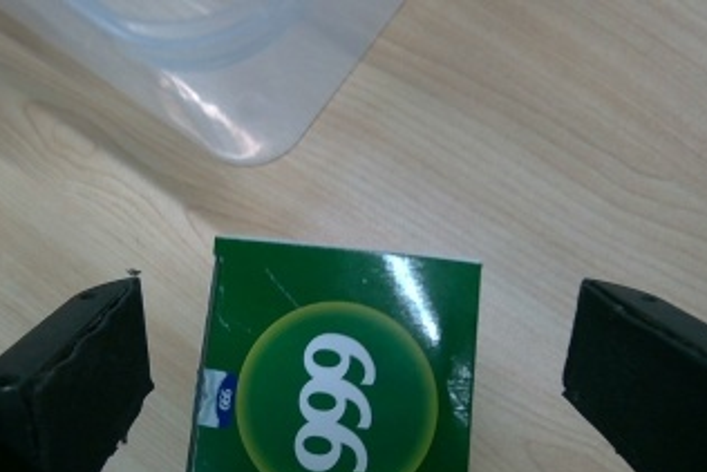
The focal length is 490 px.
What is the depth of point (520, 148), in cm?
21.8
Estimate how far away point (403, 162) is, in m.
0.219
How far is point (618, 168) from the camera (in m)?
0.214
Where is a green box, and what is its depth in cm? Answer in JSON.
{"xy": [332, 430], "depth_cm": 12.8}
